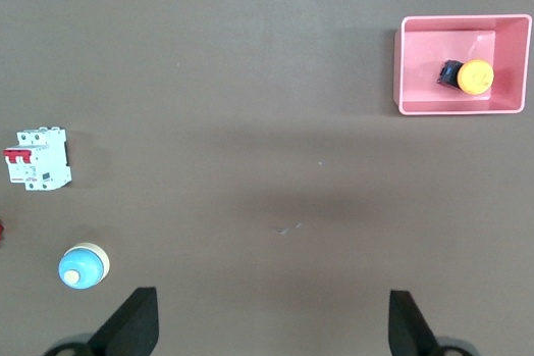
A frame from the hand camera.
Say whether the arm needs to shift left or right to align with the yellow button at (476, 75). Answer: Should be right.
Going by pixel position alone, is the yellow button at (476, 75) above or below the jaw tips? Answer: In the camera image, the yellow button at (476, 75) is above the jaw tips.
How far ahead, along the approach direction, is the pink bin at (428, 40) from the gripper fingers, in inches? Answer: Something like 14.3 in.
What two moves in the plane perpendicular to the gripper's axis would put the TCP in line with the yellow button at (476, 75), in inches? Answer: You'd move 8.1 in to the right and 4.6 in up.
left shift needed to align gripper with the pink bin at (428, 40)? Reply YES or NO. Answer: NO.
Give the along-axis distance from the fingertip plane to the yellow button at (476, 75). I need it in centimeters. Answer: About 28.5 cm along the axis.
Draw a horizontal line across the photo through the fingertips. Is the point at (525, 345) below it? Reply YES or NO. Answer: YES.
